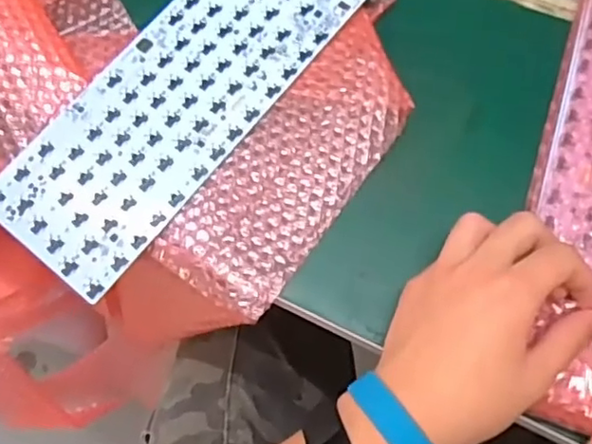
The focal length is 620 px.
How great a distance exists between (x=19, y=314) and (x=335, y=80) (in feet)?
1.554

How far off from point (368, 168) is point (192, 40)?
166mm

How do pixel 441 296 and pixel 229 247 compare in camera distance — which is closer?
pixel 441 296

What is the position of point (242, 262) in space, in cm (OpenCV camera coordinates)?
(-3.6, 2.6, 40.9)

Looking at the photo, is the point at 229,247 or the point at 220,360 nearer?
the point at 229,247

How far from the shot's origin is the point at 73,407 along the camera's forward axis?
79.0cm

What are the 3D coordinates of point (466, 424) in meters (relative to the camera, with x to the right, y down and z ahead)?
(0.088, 0.104, 0.331)

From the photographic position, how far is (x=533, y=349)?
13.59 inches

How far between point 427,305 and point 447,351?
29 mm

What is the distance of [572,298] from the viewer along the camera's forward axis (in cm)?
37.4

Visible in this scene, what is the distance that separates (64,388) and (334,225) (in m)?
0.508

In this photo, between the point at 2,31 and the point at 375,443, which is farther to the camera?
the point at 2,31

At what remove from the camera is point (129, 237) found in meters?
0.416

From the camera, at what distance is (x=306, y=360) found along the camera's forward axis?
54.8 centimetres

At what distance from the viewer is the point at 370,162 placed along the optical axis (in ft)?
1.425

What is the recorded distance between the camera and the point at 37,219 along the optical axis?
419 mm

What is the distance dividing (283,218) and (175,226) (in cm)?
7.3

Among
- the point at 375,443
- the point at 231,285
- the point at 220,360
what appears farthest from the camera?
the point at 220,360

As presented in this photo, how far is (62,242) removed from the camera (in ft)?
1.357

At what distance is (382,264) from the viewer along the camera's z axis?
41.7 cm

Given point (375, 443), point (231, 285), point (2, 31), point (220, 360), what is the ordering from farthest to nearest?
point (220, 360)
point (2, 31)
point (231, 285)
point (375, 443)

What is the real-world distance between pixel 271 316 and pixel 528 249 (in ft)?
0.849

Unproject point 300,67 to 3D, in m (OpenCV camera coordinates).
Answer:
(0.003, -0.115, 0.452)
